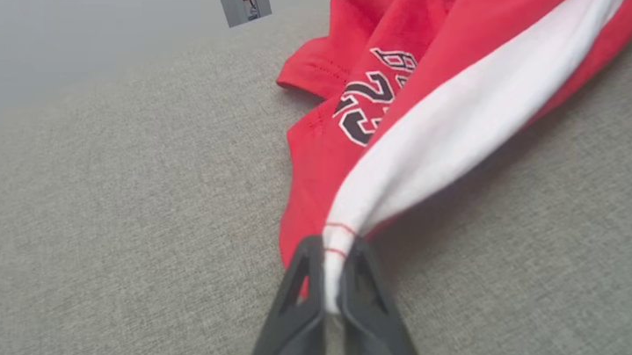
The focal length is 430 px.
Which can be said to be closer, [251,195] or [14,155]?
[251,195]

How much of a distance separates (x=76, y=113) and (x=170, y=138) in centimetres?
10.2

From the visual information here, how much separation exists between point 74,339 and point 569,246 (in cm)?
18.5

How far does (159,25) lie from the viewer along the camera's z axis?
62.9cm

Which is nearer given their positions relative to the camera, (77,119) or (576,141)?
(576,141)

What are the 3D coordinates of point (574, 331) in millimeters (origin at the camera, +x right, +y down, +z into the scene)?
(83, 50, 129)

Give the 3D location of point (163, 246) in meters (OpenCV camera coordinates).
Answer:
(-0.064, 0.030, 0.183)

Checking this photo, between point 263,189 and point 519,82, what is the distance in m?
0.114

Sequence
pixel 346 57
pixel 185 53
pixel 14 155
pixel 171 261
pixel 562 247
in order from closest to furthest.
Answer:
1. pixel 562 247
2. pixel 171 261
3. pixel 346 57
4. pixel 14 155
5. pixel 185 53

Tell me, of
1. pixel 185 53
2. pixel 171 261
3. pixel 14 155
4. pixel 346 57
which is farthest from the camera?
pixel 185 53

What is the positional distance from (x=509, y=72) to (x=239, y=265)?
12.4 cm

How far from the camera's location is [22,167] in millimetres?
258

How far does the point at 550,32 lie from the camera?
7.04 inches

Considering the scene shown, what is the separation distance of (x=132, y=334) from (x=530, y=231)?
0.152 meters

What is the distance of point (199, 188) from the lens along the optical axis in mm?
206

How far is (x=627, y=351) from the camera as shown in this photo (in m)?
0.123

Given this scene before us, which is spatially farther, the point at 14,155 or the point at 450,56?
the point at 14,155

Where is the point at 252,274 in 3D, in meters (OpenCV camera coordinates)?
(-0.024, 0.037, 0.163)

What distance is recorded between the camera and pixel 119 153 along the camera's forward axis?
244 mm

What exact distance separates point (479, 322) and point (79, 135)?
9.87 inches

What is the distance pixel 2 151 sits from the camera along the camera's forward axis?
0.930 feet

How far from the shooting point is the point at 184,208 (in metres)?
0.197

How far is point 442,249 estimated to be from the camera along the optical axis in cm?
15.7
